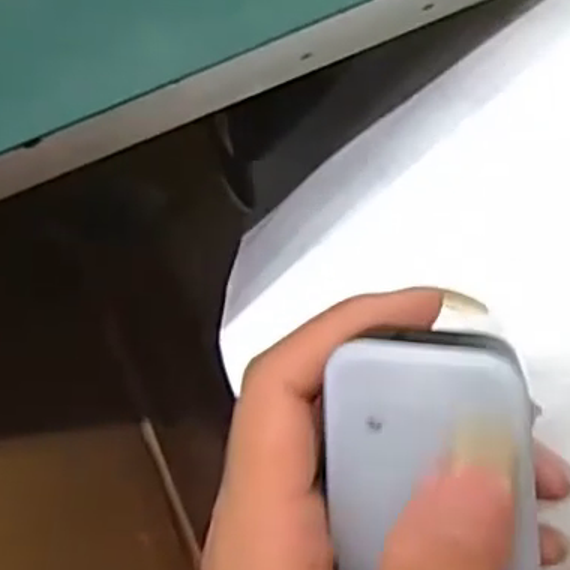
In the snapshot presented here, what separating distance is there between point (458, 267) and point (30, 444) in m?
0.468

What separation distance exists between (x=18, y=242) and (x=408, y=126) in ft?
1.321

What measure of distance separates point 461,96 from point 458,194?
0.124 ft

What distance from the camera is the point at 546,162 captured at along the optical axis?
0.795 ft

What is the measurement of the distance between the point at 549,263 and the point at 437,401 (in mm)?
75

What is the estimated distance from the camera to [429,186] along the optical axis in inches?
10.51

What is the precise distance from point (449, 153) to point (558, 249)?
4.8 centimetres

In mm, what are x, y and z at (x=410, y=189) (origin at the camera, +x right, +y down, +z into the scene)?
(39, -29, 271)

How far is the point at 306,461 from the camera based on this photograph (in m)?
0.198

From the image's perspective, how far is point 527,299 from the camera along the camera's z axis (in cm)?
24.0

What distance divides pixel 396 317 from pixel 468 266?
5.3cm

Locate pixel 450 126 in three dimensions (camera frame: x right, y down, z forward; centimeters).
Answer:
(5.2, -4.9, 27.3)

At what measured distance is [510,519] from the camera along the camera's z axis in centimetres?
18.2

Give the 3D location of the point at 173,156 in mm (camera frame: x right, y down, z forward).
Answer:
(-90, -103, 710)

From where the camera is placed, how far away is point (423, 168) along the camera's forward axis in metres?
0.272

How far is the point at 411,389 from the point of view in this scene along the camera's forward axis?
0.186 meters

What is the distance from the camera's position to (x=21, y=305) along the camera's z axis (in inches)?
24.97

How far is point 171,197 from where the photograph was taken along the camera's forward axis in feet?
2.345
